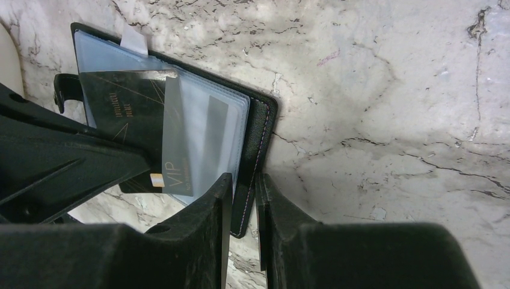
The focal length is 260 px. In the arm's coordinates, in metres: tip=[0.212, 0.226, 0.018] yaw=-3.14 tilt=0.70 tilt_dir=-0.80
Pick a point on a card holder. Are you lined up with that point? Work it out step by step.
Card holder: at (263, 111)
Going straight down, the gripper lands at: (246, 177)
Gap right in the image ≈ 0.009 m
Gap up in the image ≈ 0.040 m
Image right, in the arm's axes = (cos(yaw), sin(yaw)) = (cos(-3.14), sin(-3.14)) = (-1.000, -0.002)
Image up, in the arm's axes = (-sin(yaw), cos(yaw)) = (0.002, -1.000)
Move = gap right · image right + gap up · image up = 0.009 · (-1.000, -0.002) + 0.040 · (0.002, -1.000) = (-0.009, -0.040) m
Goal = tip + move = (0.212, 0.226) + (-0.009, -0.040) = (0.203, 0.186) m
Distance to move = √((-0.009)² + (-0.040)²) = 0.041 m
Lined up (within 0.02 m)? 0.041 ≥ 0.02, so no
